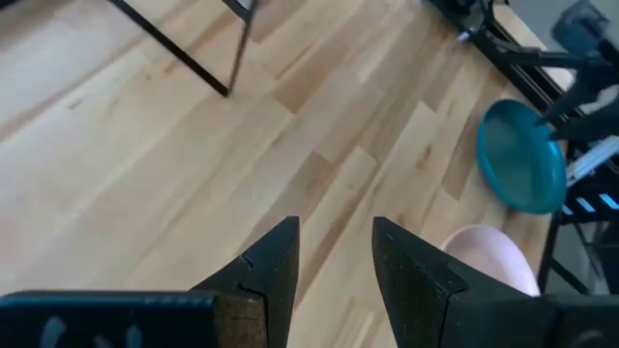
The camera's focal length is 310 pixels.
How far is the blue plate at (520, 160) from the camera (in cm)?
51.1
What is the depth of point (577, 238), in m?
1.85
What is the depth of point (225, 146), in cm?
34.9
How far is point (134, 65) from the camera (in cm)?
33.2
